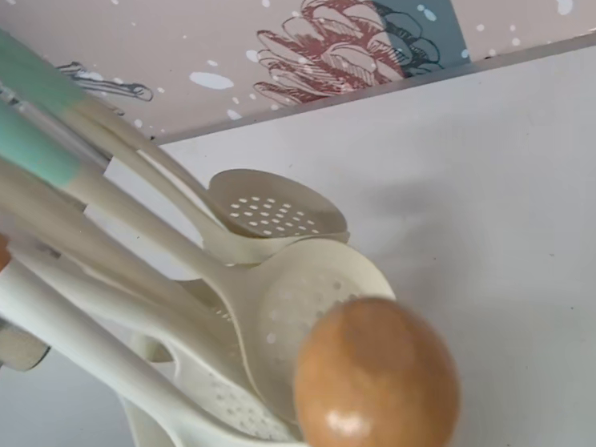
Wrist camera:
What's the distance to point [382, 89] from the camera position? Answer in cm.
66.2 cm
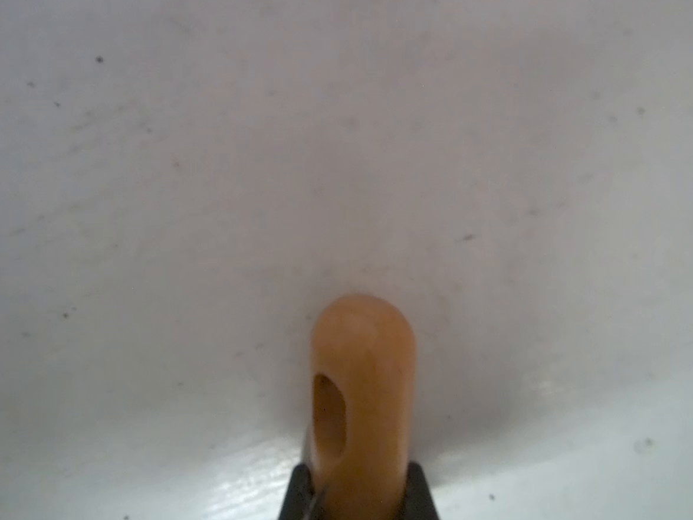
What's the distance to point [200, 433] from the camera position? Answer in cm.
9.8 cm
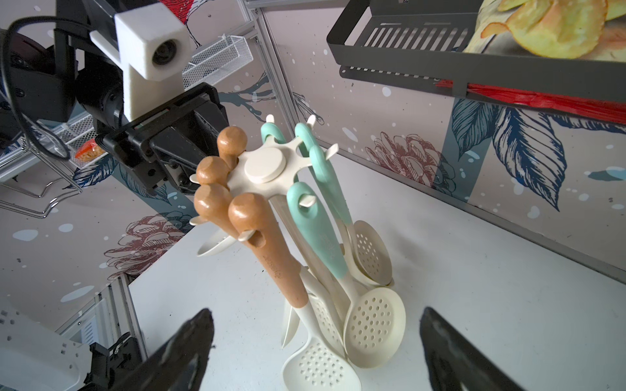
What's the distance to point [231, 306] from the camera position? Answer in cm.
52.3 cm
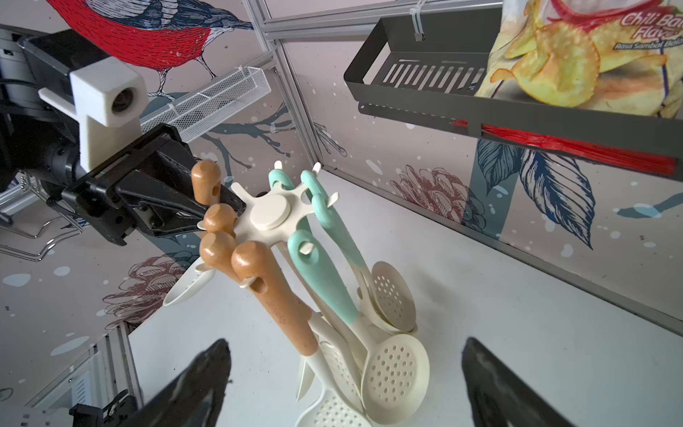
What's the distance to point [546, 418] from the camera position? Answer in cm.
6.2 cm
